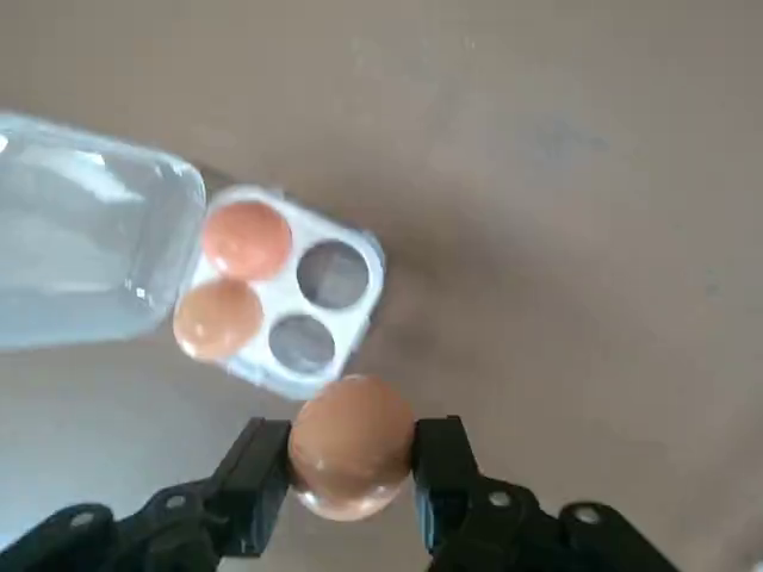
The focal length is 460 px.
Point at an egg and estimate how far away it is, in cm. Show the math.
Position in the image: (351, 443)
Edge pixels: (341, 521), (358, 375)
Size in pixels = sqrt((358 - 341)**2 + (521 - 375)**2) = 147 px
Physical size ~ 3.9 cm
Depth = focal length * physical size / size in pixels = 460 * 3.9 / 147 = 12.2 cm
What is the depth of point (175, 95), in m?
0.264
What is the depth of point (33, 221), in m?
0.208
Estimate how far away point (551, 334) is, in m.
0.280
